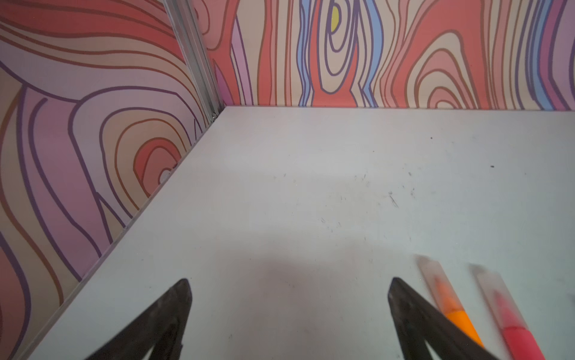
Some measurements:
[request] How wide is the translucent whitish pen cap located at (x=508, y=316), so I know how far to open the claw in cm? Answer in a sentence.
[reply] The width across the translucent whitish pen cap located at (x=508, y=316) works out to 2.0 centimetres.
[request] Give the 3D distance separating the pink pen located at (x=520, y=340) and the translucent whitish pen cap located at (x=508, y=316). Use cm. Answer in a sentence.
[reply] The real-world distance between the pink pen located at (x=520, y=340) and the translucent whitish pen cap located at (x=508, y=316) is approximately 1.5 centimetres.
